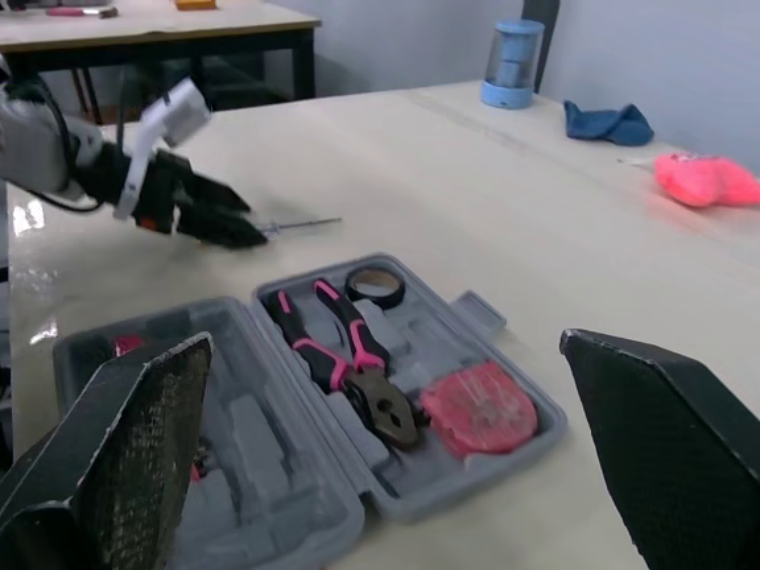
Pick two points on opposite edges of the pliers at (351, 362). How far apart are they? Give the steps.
Actual span ≈ 4.5 cm
Opposite edges: (321, 385), (379, 343)
Span in the image = sqrt((379 - 321)^2 + (385 - 343)^2) = 72 px
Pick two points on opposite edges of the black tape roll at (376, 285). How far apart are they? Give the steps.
Actual span ≈ 4.3 cm
Opposite edges: (347, 277), (404, 294)
Span in the image = sqrt((404 - 347)^2 + (294 - 277)^2) = 59 px
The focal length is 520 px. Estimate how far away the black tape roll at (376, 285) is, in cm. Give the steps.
Depth = focal length * actual span / span in the image = 520 * 4.3 / 59 = 37.9 cm
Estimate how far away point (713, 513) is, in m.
0.062
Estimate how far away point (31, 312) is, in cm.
38.0
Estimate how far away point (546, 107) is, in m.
0.817
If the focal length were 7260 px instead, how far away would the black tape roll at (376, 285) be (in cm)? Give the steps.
Depth = focal length * actual span / span in the image = 7260 * 4.3 / 59 = 529.1 cm
